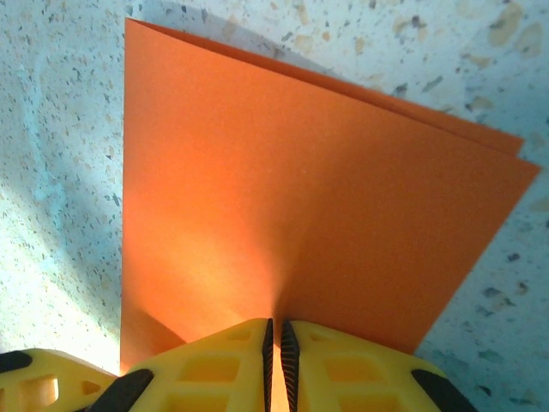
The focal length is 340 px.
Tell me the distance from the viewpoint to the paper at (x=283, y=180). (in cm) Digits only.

7.6

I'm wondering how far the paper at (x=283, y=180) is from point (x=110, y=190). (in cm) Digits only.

8.1

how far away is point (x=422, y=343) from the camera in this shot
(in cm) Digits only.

7.1

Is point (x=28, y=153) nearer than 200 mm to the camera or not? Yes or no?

yes

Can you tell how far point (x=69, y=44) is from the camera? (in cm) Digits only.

11.5

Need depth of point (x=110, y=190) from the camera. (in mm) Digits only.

126

